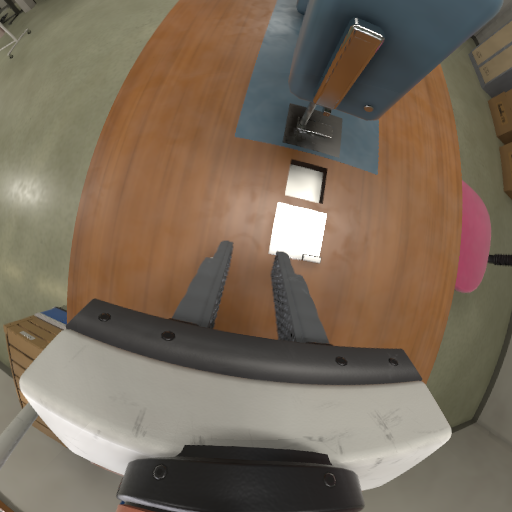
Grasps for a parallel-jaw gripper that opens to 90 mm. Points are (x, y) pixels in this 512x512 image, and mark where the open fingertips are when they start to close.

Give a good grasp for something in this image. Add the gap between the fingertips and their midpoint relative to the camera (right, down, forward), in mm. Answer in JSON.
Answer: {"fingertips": [[305, 272], [313, 244]], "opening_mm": 30, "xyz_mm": [58, 3, 247]}

